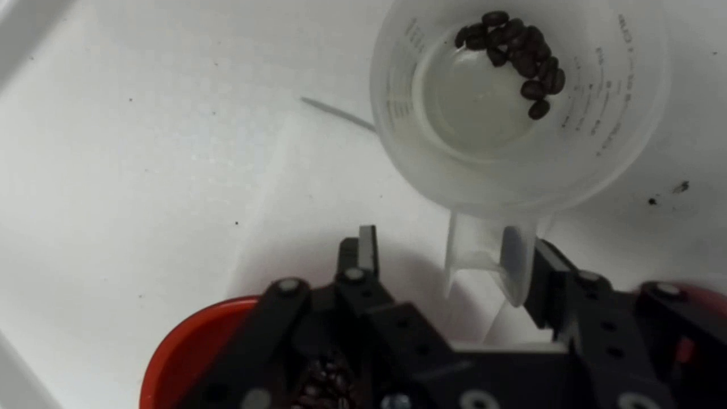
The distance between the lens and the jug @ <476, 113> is 8.2 inches.
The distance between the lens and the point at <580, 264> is 8.6 inches.
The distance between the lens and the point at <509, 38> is 7.5 inches.
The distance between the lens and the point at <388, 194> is 9.1 inches.
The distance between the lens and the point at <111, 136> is 10.1 inches.
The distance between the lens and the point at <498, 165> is 8.2 inches.
